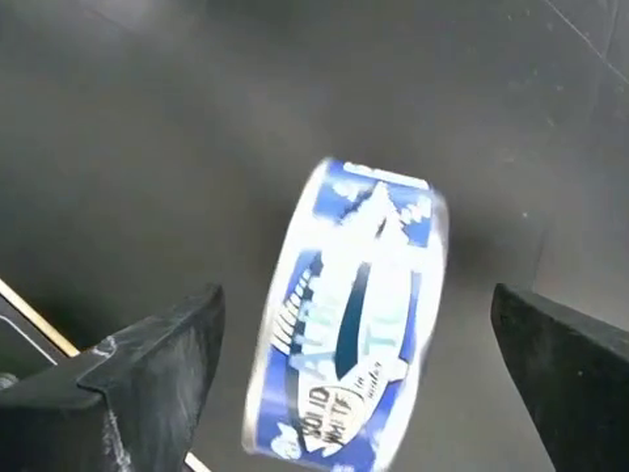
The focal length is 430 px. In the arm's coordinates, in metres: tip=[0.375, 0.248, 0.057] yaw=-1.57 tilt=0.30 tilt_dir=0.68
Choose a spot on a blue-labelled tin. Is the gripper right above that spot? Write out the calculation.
Blue-labelled tin: pixel (350, 308)
Going straight down, the gripper lands at: (370, 306)
Offset right in the image ≈ -0.001 m
Offset up in the image ≈ 0.008 m
Image right, in the arm's axes = (cos(yaw), sin(yaw)) = (cos(-1.57), sin(-1.57)) = (0.001, -1.000)
Image up, in the arm's axes = (-sin(yaw), cos(yaw)) = (1.000, 0.001)
Move = offset right * image right + offset up * image up = -0.001 * (0.001, -1.000) + 0.008 * (1.000, 0.001) = (0.008, 0.001) m
Target = tip + move = (0.375, 0.248) + (0.008, 0.001) = (0.383, 0.249) m
Distance to move = sqrt(0.008^2 + 0.001^2) = 0.008 m
Lined up (within 0.02 m)? 0.008 < 0.02, so yes
